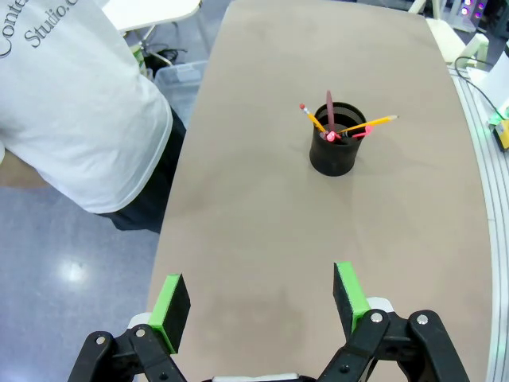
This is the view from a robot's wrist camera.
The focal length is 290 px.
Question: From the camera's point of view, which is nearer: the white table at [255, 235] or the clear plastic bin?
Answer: the white table

